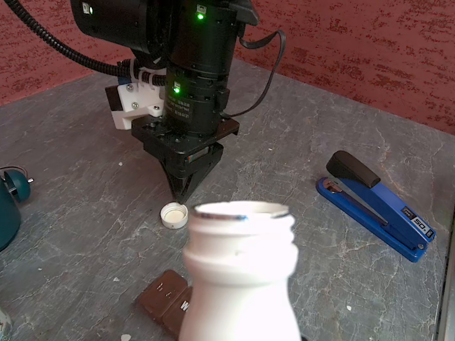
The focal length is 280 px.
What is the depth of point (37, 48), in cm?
53.4
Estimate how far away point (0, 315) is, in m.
0.23
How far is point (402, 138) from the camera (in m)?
0.52
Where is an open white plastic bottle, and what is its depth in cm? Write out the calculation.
Location: (237, 293)
Edges: (182, 323), (297, 323)
Apparent size = 297 - 182 = 115 px
Actual size ≈ 2.9 cm
Distance from the camera = focal length × actual size / apparent size = 280 × 2.9 / 115 = 7.1 cm
